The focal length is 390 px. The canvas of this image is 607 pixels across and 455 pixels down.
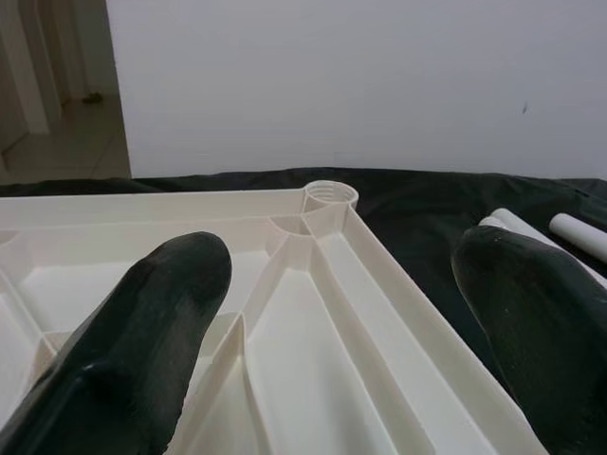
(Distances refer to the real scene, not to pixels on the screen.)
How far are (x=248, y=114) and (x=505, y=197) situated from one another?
349mm

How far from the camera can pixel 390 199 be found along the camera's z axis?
0.459m

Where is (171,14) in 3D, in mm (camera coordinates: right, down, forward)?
(-141, -213, 380)

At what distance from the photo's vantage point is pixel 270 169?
19.33 inches

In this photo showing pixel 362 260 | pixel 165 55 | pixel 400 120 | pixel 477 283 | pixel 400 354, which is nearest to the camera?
pixel 477 283

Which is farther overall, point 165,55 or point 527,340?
point 165,55

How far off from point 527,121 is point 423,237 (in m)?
0.321

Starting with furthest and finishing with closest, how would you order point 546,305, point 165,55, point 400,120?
point 400,120
point 165,55
point 546,305

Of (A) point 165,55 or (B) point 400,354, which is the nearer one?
(B) point 400,354

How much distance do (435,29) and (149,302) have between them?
49.9cm

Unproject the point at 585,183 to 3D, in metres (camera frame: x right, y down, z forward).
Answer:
(0.443, -0.071, 0.623)

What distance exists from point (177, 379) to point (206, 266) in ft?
0.080

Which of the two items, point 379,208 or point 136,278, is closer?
point 136,278

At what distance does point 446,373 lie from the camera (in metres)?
0.218

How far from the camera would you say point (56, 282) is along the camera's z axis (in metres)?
0.260

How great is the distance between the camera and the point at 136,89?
0.405 metres

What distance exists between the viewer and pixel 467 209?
1.504ft

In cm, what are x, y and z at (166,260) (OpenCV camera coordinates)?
(-2.9, 0.7, 7.7)

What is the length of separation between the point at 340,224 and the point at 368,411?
0.585ft

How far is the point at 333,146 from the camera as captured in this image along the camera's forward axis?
1.634 ft

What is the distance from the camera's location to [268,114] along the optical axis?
1.497ft

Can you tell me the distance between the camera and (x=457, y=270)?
0.100m
